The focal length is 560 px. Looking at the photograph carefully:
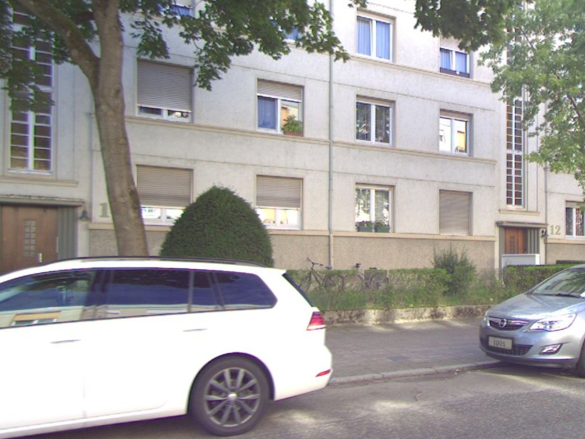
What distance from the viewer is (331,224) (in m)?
19.4

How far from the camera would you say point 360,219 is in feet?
64.6

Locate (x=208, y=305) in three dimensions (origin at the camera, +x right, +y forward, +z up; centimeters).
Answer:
(-68, 486, -70)

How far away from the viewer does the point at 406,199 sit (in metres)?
20.5

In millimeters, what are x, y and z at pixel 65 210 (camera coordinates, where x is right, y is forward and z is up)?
(-6204, 17009, 210)

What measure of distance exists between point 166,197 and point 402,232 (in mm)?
8263

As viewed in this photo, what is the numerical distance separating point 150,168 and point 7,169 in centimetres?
354

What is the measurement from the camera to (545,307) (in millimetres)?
6647

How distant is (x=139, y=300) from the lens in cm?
472

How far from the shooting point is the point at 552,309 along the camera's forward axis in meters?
6.70

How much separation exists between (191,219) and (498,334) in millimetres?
7704

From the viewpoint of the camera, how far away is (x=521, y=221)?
75.3ft

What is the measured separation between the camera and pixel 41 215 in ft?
56.3

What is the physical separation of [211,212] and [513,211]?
14.6 m

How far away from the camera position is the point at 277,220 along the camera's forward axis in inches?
749

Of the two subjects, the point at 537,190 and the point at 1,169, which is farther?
the point at 537,190

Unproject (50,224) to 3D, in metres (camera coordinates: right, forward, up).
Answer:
(-6.67, 17.22, -0.17)

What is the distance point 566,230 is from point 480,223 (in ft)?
16.8

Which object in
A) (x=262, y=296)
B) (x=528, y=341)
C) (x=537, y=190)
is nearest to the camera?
(x=262, y=296)

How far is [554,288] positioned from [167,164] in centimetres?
1322

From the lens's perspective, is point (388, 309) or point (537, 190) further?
point (537, 190)

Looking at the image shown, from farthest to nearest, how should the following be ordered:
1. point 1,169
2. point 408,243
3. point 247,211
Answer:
1. point 408,243
2. point 1,169
3. point 247,211

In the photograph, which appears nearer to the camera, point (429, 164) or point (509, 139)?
point (429, 164)
